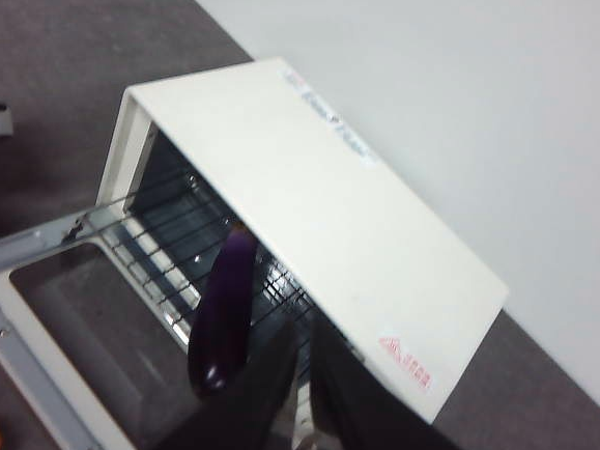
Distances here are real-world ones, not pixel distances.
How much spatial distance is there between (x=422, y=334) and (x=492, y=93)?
43.9 centimetres

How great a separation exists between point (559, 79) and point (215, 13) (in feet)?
2.04

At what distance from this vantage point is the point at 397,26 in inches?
28.14

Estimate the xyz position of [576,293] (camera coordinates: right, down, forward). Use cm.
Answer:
(41.9, 10.5, 71.2)

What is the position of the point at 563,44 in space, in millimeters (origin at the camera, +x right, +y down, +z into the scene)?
(336, -231, 595)

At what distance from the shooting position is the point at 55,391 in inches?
16.13

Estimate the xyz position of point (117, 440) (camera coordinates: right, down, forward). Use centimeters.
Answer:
(-15.8, 18.6, 40.8)

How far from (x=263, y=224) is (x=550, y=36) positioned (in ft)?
1.59

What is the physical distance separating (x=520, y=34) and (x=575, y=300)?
40.1 centimetres

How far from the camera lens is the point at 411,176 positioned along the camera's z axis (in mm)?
798

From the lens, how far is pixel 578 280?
2.300 feet

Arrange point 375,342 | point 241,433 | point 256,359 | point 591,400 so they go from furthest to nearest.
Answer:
point 591,400
point 375,342
point 256,359
point 241,433

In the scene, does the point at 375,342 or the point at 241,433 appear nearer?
the point at 241,433

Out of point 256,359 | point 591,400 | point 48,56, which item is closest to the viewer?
point 256,359

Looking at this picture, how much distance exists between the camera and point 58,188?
540 millimetres

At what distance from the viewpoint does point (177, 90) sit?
425 mm

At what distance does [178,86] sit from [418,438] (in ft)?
1.35

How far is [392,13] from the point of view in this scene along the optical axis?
2.334 feet

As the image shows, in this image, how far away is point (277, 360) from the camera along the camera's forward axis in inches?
3.77

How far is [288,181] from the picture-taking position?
1.362ft

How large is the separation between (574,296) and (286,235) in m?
0.56

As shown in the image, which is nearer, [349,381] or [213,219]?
[349,381]

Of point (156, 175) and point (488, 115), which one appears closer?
point (156, 175)
